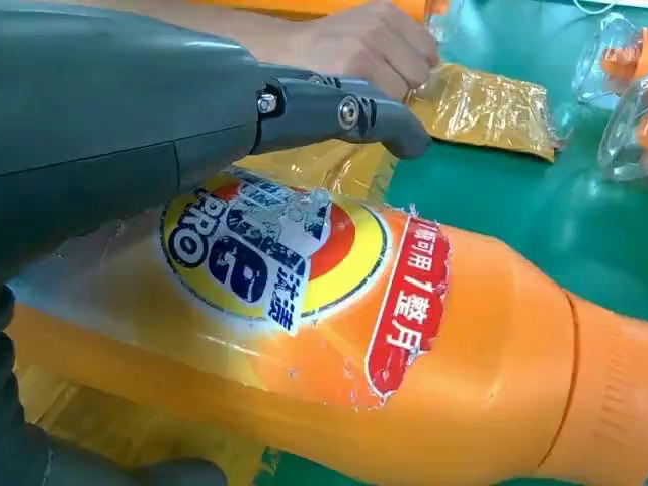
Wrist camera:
the surface at 293,329 depth (from camera): 3.8 inches
range to the surface at 379,468: 3.9 inches
estimated depth of the surface at 560,155: 10.7 inches
camera-to-surface at 240,279 distance: 4.0 inches
depth of the surface at 214,274: 4.0 inches
the surface at 550,137 → the surface at 379,468 length: 10.2 inches
sensor-to-surface at 441,210 distance: 9.2 inches
